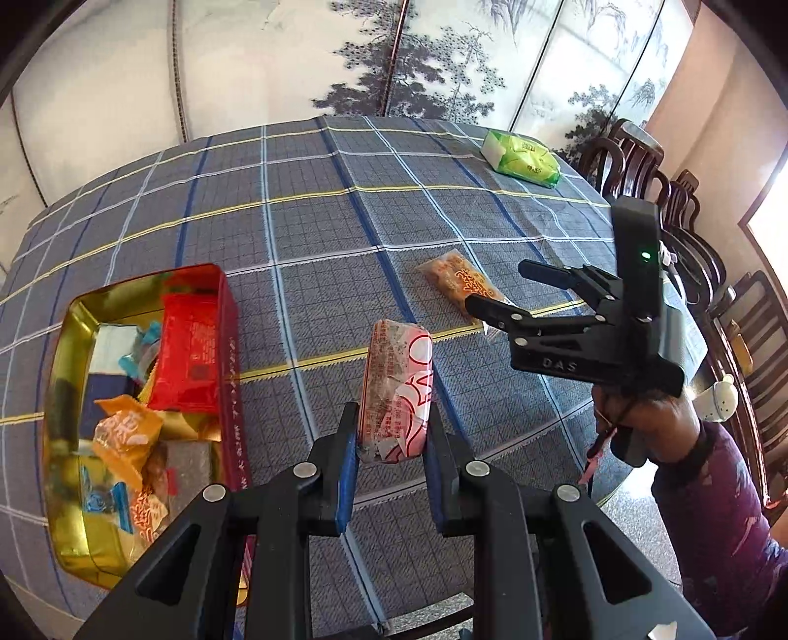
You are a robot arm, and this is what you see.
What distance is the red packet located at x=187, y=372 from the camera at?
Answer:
17.2 centimeters
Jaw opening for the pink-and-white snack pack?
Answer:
2.5 centimeters
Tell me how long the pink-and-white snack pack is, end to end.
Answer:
5.2 centimeters
